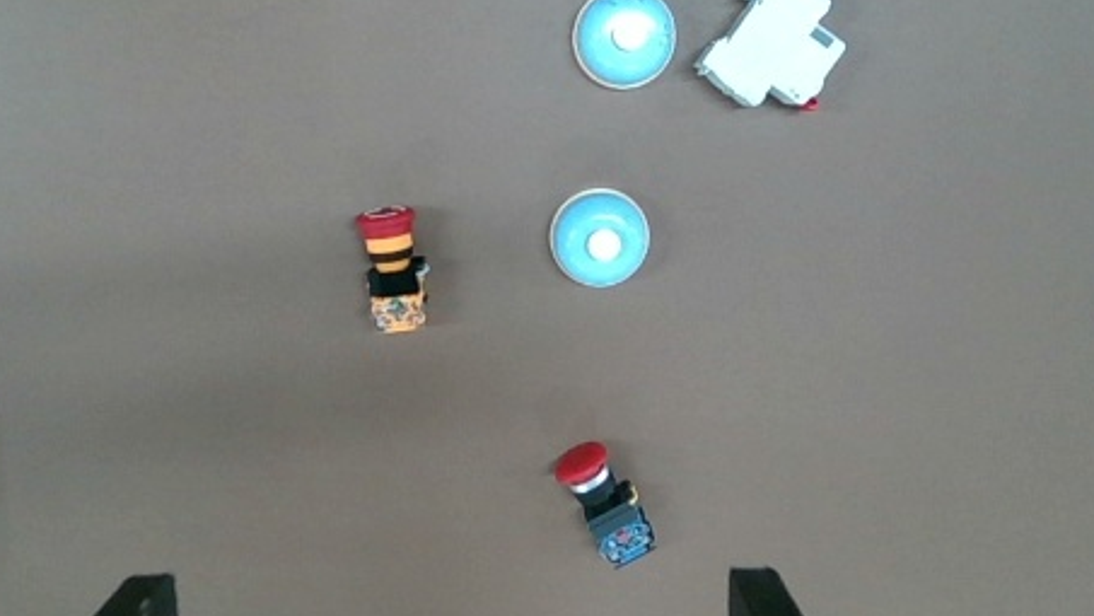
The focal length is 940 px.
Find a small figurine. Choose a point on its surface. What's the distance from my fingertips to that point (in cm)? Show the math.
Where the fingertips would meet: at (453, 588), depth ≈ 16.4 cm
Small figurine: at (614, 515), depth ≈ 61.5 cm
Forward = object depth - fingertip depth = 61.5 - 16.4 = 45.1 cm
Right of the fingertips ≈ 7.6 cm
Down from the fingertips ≈ 11.7 cm
Straight-line distance = √(forward² + right² + down²) = √(45.1² + 7.6² + 11.7²) = 47.2 cm
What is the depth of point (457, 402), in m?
0.634
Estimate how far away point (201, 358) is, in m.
0.631
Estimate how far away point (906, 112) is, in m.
0.599
